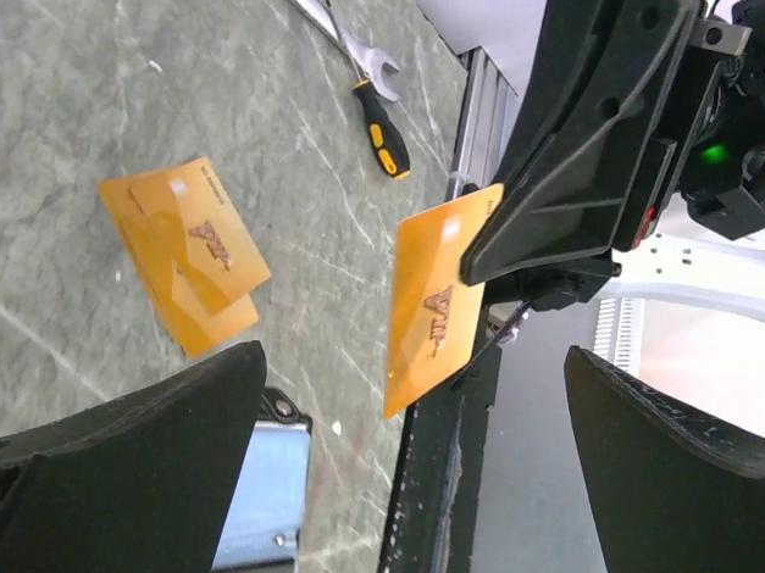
Prompt: Are you pointing at the orange card located at (437, 304) closely enough that the miss is under 0.01 metres? Reply YES or NO.
Response: NO

Prompt: remaining TCP advance to the orange card located at (437, 304)?
Response: about 0.035 metres

